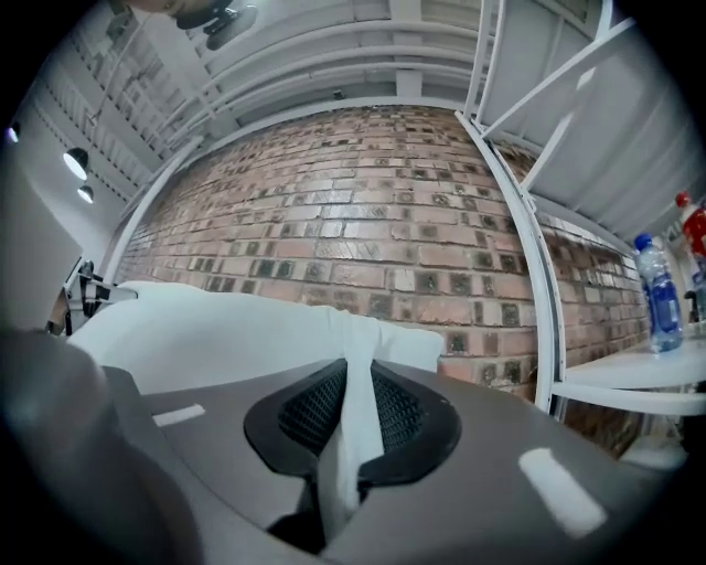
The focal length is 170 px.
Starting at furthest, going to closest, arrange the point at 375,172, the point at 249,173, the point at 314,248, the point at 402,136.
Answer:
the point at 249,173, the point at 402,136, the point at 375,172, the point at 314,248

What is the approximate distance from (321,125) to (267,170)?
0.439 meters

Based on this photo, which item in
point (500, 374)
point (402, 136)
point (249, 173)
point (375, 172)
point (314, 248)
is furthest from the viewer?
point (249, 173)

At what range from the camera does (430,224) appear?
382 millimetres

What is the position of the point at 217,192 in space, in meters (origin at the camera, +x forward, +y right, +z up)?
(0.636, -0.688, 0.423)

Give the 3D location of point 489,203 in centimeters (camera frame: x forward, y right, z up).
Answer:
(38.4, 38.4, 21.4)

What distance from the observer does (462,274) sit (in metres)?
0.325

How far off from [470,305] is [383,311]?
18.1 cm

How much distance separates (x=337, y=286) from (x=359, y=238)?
0.128 metres

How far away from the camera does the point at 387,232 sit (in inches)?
15.37

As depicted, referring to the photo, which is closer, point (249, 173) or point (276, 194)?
point (276, 194)

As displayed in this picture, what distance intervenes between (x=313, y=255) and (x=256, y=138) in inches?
45.82

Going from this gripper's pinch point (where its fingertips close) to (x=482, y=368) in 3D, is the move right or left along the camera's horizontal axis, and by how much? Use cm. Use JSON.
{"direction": "right", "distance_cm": 24.8}

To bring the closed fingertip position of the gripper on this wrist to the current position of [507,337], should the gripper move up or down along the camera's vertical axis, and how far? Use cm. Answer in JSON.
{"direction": "down", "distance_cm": 6.9}

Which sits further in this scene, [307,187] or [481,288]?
[307,187]

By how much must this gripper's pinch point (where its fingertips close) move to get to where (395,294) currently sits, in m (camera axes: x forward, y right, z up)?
(0.226, 0.087, 0.019)

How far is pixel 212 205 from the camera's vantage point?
1.949 ft

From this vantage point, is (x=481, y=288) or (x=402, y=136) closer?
(x=481, y=288)

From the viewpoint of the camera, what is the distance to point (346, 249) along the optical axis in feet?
1.271

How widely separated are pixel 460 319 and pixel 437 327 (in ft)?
0.168

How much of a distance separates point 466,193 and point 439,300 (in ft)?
1.126

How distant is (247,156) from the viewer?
737 mm

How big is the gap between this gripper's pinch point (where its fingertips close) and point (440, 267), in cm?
30.8

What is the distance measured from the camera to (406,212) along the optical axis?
406 millimetres

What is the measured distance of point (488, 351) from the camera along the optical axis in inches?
10.22

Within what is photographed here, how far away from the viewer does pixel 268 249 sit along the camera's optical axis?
0.425 meters

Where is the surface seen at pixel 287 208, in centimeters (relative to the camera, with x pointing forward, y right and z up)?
(47.9, -21.6, 21.8)
